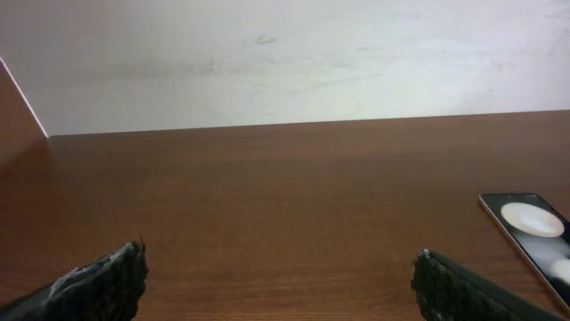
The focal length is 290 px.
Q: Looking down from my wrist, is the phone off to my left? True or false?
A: False.
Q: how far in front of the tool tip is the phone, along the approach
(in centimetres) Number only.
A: 18.5
